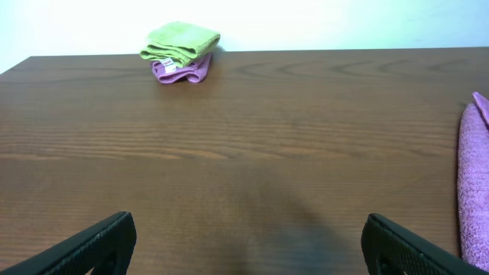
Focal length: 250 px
Is the mauve cloth at 194,72 leftward or rightward of the gripper? Use a full sentence. Relative to the gripper, the mauve cloth at 194,72 is on the left.
how far is the mauve cloth at 194,72 in front of gripper along the direction its pointing
Use a full sentence. Along the tool axis, the mauve cloth at 194,72 sits beyond the tool tip by 39.7 cm.
Align with the white tag: left or right? Use a full sentence. To line up with the white tag, the gripper must shift left.
How far is the white tag in front of your fingers, counting only the direction they point? Use a full sentence. The remaining forward travel before the fingers are even with the white tag is 40.2 cm.
